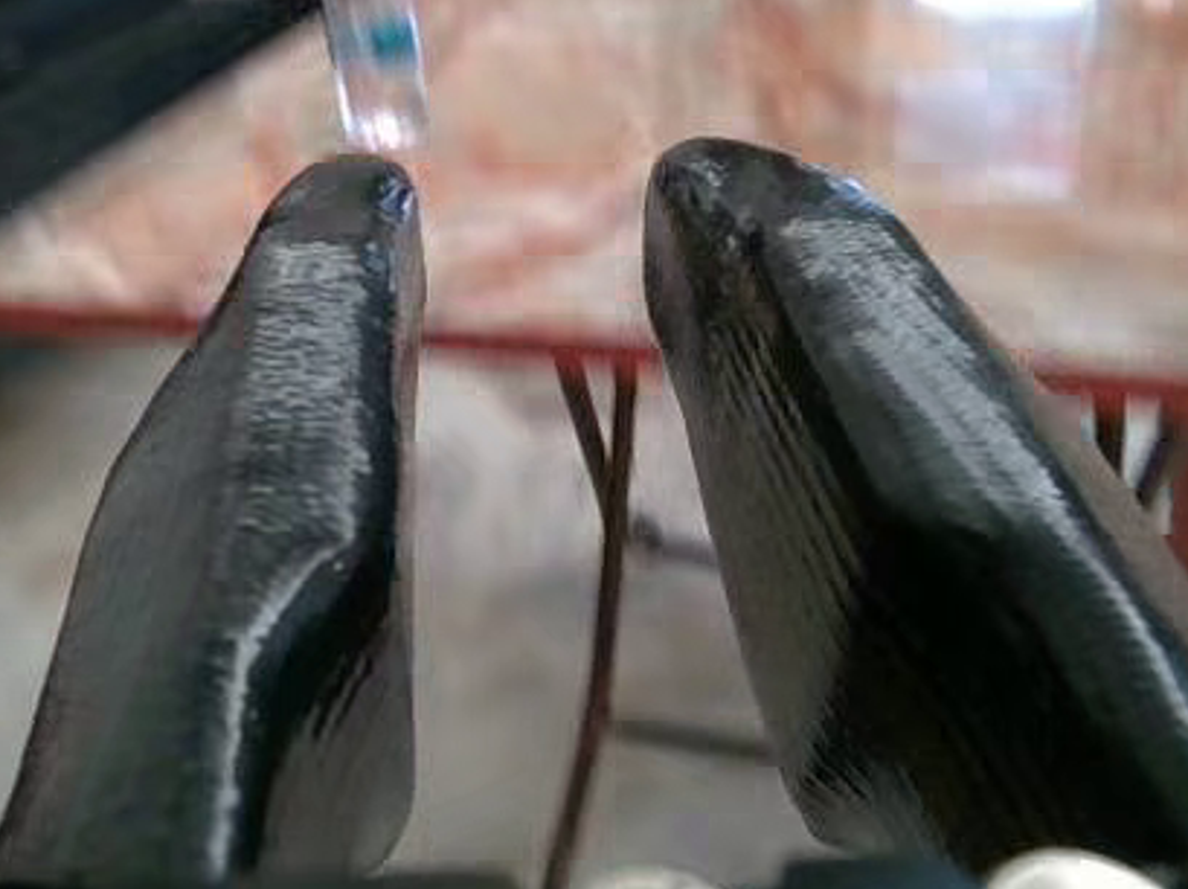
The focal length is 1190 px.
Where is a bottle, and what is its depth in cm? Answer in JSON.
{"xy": [367, 42], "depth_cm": 66.0}
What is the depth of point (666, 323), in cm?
9.3
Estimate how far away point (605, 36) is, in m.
0.798
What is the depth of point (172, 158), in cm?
68.1
